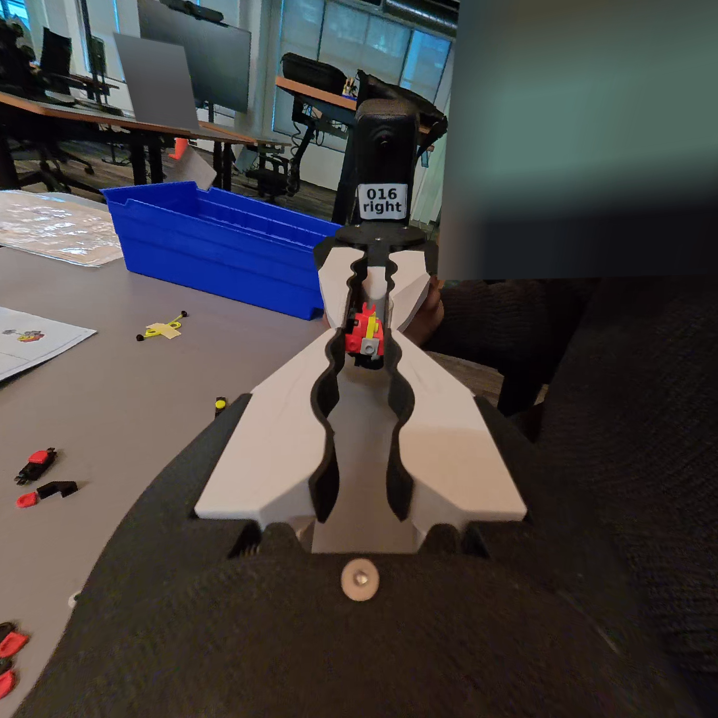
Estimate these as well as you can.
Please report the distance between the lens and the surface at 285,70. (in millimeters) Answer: Approximately 1367 mm
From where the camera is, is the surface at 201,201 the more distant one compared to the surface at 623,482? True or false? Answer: True
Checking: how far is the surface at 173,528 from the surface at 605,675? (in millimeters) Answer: Approximately 71 mm
